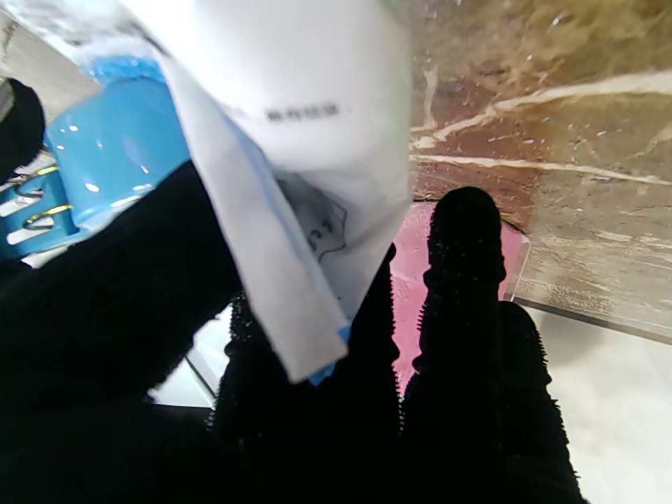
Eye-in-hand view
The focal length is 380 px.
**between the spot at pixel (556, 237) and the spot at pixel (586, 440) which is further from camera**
spot at pixel (586, 440)

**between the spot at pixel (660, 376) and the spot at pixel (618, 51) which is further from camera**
spot at pixel (660, 376)

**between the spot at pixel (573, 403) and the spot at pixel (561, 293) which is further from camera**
spot at pixel (573, 403)

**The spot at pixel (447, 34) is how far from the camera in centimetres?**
8.9

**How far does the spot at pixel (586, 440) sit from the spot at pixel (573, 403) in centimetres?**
4.7

